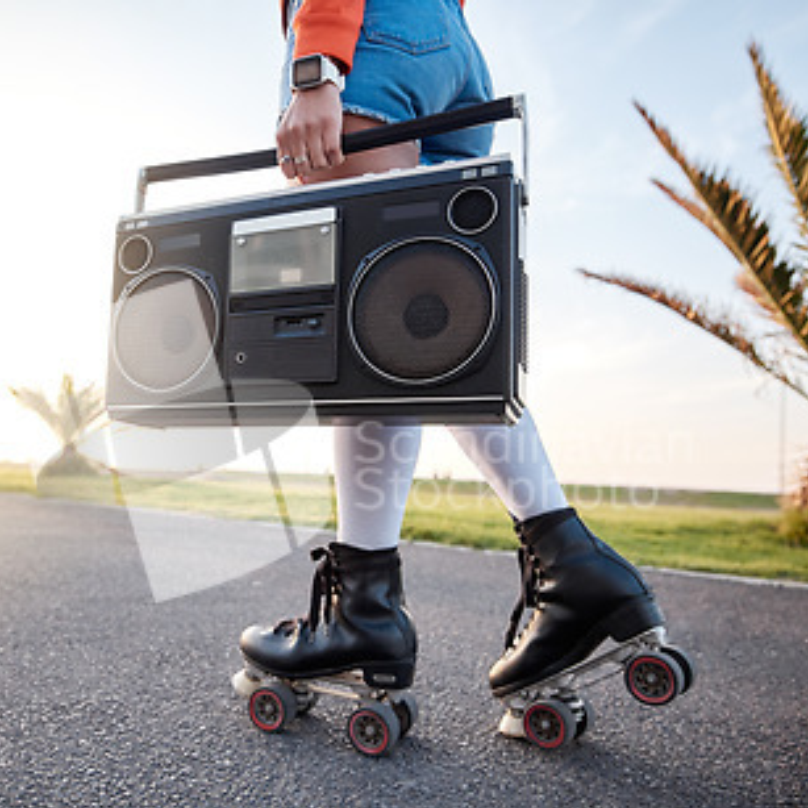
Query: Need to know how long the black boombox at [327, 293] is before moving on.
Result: 51.1 centimetres end to end.
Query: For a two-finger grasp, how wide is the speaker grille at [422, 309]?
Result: roughly 16.8 centimetres
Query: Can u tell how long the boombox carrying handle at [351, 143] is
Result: 45.7 centimetres or so.
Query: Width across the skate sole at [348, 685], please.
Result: It's about 8.8 centimetres across.
